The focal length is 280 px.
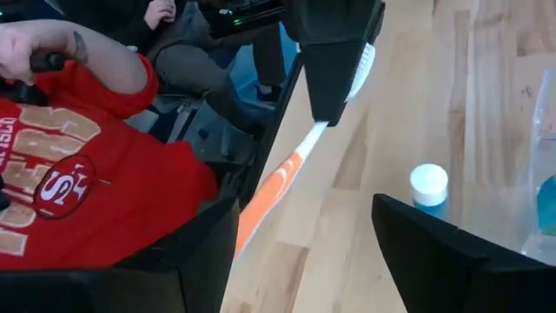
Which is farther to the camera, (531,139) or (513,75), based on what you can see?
(513,75)

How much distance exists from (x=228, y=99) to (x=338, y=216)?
114.5 cm

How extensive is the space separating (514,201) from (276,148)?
0.26m

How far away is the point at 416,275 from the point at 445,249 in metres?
0.02

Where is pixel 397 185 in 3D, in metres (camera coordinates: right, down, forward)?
(0.114, 0.029, 0.281)

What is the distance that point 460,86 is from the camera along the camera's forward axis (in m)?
0.31

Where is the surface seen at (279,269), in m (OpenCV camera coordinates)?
(-0.005, 0.118, 0.292)

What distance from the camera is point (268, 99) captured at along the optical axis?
5.273 feet

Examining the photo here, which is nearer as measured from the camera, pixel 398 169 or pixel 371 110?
pixel 398 169

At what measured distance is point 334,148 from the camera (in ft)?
1.11

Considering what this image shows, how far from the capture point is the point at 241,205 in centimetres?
35.5

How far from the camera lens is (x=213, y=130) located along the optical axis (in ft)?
6.18

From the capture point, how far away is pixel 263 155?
0.39m

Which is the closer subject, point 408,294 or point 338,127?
point 408,294

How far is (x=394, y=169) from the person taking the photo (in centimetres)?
29.2

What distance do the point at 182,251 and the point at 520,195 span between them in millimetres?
275

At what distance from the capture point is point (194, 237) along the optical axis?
0.07 meters

